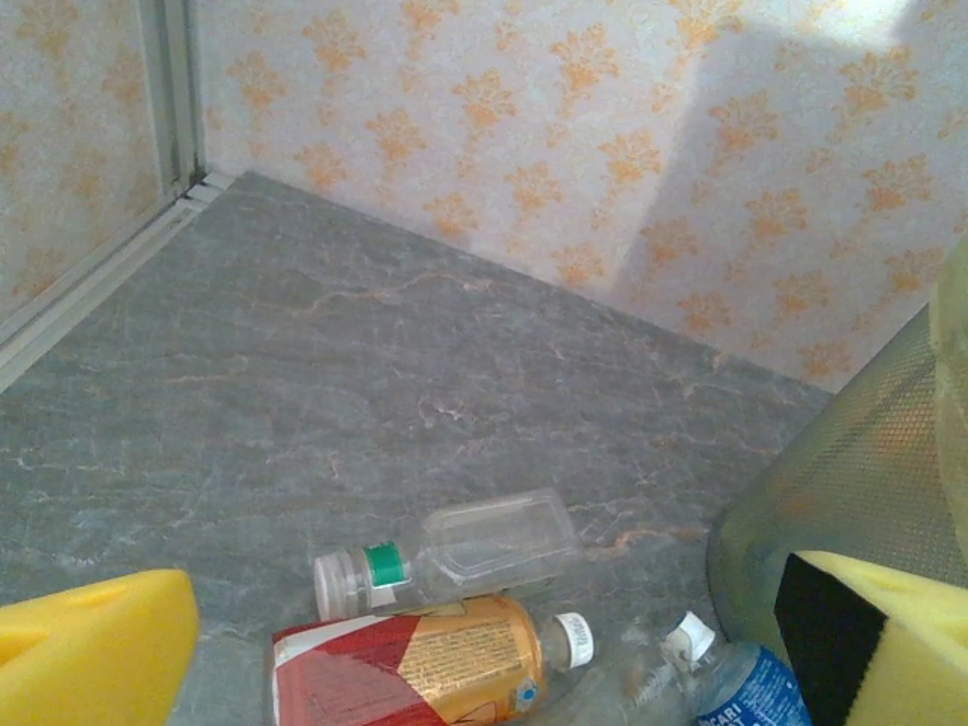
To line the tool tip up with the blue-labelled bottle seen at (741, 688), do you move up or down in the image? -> down
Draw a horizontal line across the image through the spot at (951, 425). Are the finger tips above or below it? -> below
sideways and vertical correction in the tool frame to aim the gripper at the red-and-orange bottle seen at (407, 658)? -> 0.038 meters left, 0.191 meters down
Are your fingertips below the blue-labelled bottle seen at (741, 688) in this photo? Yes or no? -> no
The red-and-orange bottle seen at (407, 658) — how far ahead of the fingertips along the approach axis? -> 0.134 meters
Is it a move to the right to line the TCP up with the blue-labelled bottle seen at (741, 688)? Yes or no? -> yes
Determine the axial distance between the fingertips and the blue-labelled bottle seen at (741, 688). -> 0.162 meters
